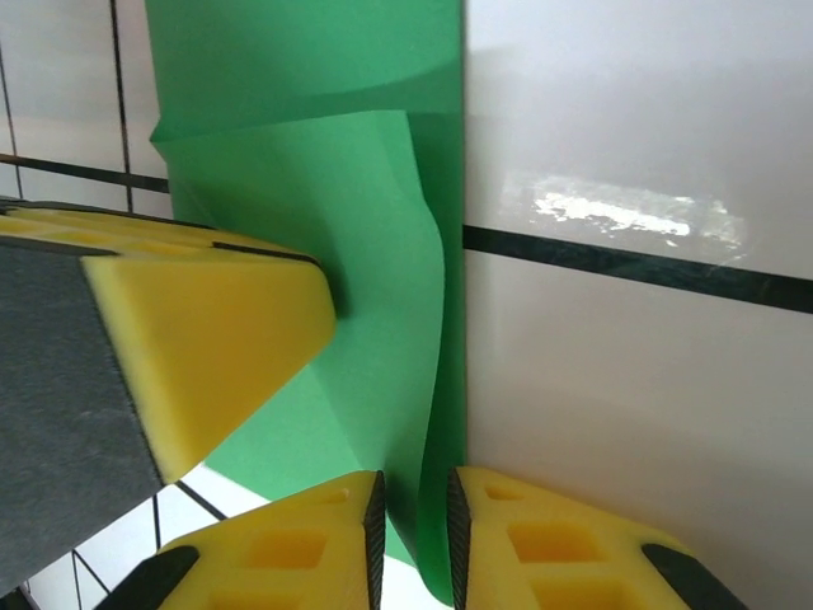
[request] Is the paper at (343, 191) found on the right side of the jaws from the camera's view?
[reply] no
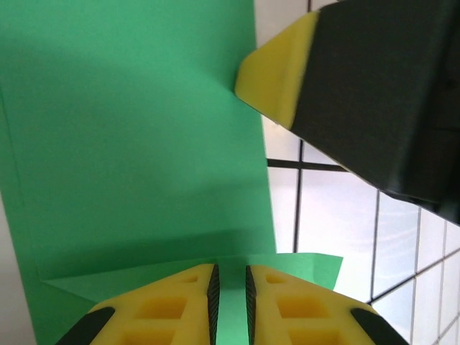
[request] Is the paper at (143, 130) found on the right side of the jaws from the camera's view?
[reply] no
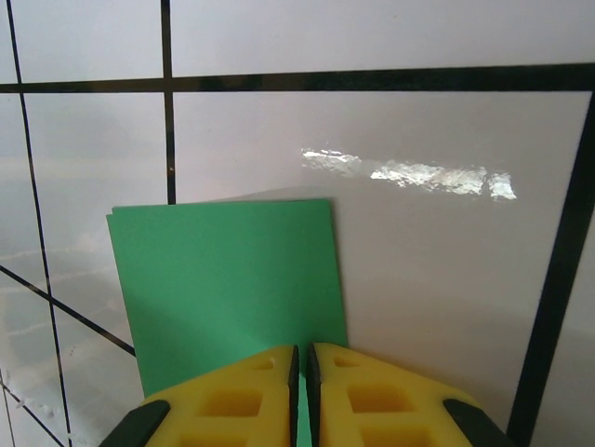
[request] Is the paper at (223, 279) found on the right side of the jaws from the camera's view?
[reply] no
